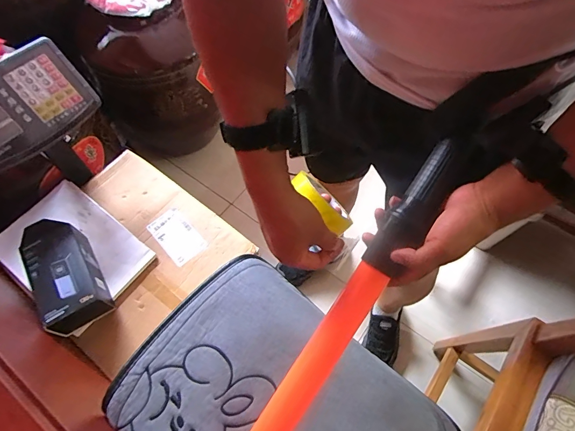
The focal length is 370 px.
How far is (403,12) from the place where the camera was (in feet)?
0.950

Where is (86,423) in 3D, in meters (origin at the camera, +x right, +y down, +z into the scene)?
(-0.261, 0.272, 0.479)

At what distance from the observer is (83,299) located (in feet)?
2.090

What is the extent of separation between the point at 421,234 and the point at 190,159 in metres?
1.059

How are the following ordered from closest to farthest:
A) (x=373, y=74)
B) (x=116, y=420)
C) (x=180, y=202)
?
1. (x=373, y=74)
2. (x=116, y=420)
3. (x=180, y=202)

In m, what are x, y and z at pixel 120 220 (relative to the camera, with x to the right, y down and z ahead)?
(-0.366, 0.011, 0.807)

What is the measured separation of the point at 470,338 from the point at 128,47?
117.1 centimetres

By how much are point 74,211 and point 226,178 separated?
564 millimetres

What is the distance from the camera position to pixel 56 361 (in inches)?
25.49

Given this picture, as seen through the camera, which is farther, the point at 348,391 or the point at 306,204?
the point at 348,391

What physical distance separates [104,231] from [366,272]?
604mm

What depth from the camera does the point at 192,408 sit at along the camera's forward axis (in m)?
0.488

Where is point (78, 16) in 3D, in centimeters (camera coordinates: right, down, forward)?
(-60.5, -57.6, 106.2)

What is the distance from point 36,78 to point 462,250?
0.757m

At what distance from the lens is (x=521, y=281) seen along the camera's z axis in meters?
1.131

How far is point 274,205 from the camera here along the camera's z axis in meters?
0.365

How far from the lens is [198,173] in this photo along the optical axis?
128.4 cm

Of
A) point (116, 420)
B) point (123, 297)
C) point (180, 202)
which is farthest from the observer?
point (180, 202)

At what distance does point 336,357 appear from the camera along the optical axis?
42.1 cm

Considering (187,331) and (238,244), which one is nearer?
(187,331)

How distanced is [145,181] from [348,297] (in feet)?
2.002

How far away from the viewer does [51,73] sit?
0.681 metres

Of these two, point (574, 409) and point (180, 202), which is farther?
point (180, 202)
